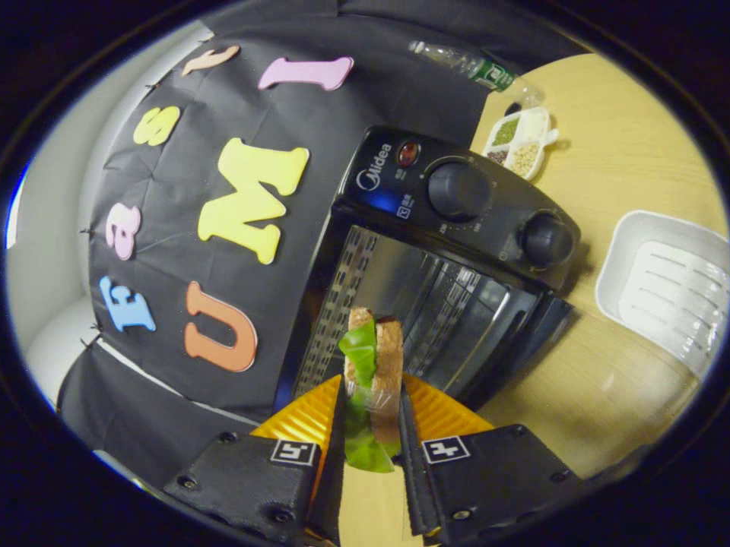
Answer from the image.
How distant is the spot at pixel <310, 179> from the spot at pixel <537, 271>?
1) 141.3 cm 2) 222.5 cm 3) 57.0 cm 4) 89.7 cm
Answer: 3)
Next: the spot at pixel <463, 177> or the spot at pixel <537, 271>, which is closer to the camera?
1) the spot at pixel <537, 271> 2) the spot at pixel <463, 177>
Answer: 2)
Could you estimate how far the spot at pixel <426, 165> is from the camera?
1) 11.7 cm 2) 5.6 cm
Answer: 1)
Which sits further from the lens, the spot at pixel <310, 179> or the spot at pixel <282, 394>?
1) the spot at pixel <282, 394> 2) the spot at pixel <310, 179>
Answer: 2)
the camera and the spot at pixel <196, 167> more than 30 cm apart?
1) Yes 2) No
Answer: 1)
Distance of the spot at pixel <525, 162> from camera < 10 cm?
1) No 2) Yes
Answer: 1)
distance the spot at pixel <426, 165> and the spot at pixel <463, 177>
Answer: 2.1 cm
From the spot at pixel <196, 167>, how far is the spot at pixel <525, 162>?
1) 144.8 cm 2) 81.5 cm 3) 25.9 cm 4) 45.9 cm
Answer: 2)
